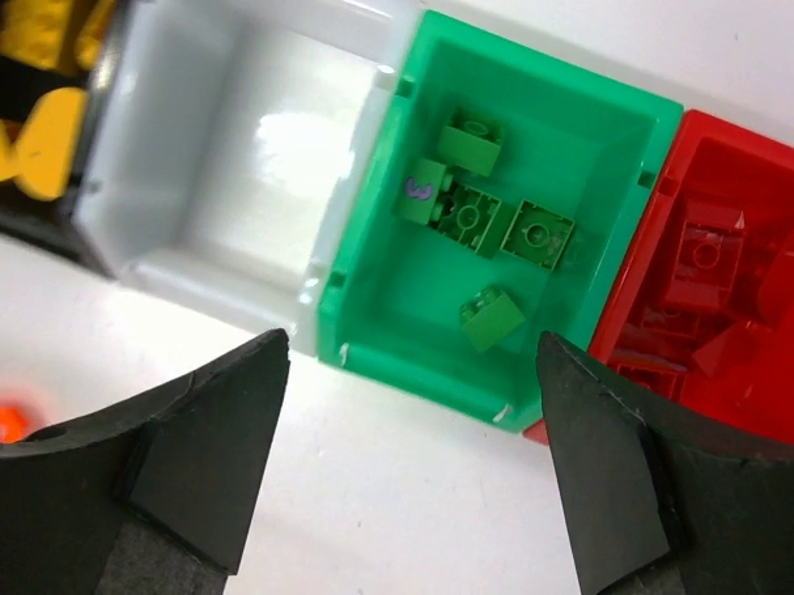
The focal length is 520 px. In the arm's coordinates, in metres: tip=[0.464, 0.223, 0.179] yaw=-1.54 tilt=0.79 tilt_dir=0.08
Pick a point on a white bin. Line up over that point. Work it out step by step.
White bin: pixel (117, 217)
Where the gripper would land: (438, 286)
Gap right in the picture ≈ -0.153 m
Gap up in the picture ≈ 0.040 m
Picture right, in the arm's axes = (cos(yaw), sin(yaw)) = (cos(-1.54), sin(-1.54)) = (0.031, -1.000)
Picture up, in the arm's axes = (-sin(yaw), cos(yaw)) = (1.000, 0.031)
Move = gap right × picture right + gap up × picture up = -0.153 × (0.031, -1.000) + 0.040 × (1.000, 0.031) = (0.035, 0.154) m
New position = tip + move = (0.464, 0.223) + (0.035, 0.154) = (0.499, 0.377) m
Distance to move = √(0.035² + 0.154²) = 0.158 m
Already lined up (within 0.02 m)? 0.158 ≥ 0.02, so no
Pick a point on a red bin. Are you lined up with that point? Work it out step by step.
Red bin: pixel (785, 419)
Where the gripper would land: (438, 286)
Gap right in the picture ≈ 0.172 m
Gap up in the picture ≈ -0.059 m
Picture right, in the arm's axes = (cos(yaw), sin(yaw)) = (cos(-1.54), sin(-1.54)) = (0.031, -1.000)
Picture up, in the arm's axes = (-sin(yaw), cos(yaw)) = (1.000, 0.031)
Move = gap right × picture right + gap up × picture up = 0.172 × (0.031, -1.000) + (-0.059) × (1.000, 0.031) = (-0.054, -0.174) m
New position = tip + move = (0.464, 0.223) + (-0.054, -0.174) = (0.410, 0.049) m
Distance to move = √((-0.054)² + (-0.174)²) = 0.182 m
Lined up (within 0.02 m)? 0.182 ≥ 0.02, so no
